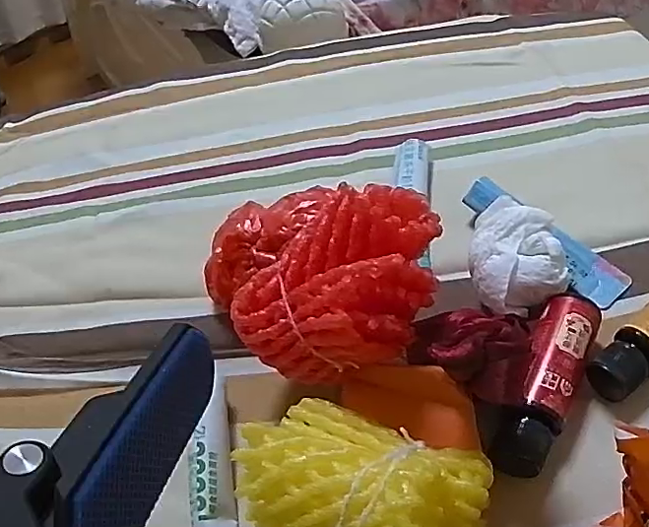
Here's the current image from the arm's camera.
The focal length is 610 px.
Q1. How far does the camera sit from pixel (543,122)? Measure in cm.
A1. Estimated at 33.5 centimeters.

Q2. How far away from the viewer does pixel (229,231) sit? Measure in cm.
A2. I'd say 27.4 centimeters.

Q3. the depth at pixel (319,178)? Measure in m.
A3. 0.340 meters, roughly.

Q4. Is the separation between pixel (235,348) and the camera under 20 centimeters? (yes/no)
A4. no

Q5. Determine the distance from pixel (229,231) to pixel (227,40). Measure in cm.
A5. About 50.6 centimeters apart.

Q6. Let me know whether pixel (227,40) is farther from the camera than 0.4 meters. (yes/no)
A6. yes

